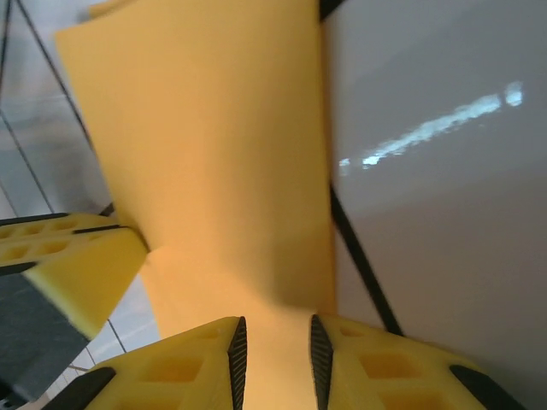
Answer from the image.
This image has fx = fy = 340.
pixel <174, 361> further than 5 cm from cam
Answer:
yes
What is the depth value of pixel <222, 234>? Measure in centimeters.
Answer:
Roughly 10.7 cm from the viewpoint.
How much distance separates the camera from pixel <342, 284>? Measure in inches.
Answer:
I'd estimate 3.3 in.
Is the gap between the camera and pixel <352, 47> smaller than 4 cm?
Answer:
no
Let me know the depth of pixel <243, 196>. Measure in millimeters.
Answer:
95 mm from the camera.
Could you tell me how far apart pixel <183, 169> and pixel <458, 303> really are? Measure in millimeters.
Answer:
Just about 84 mm.
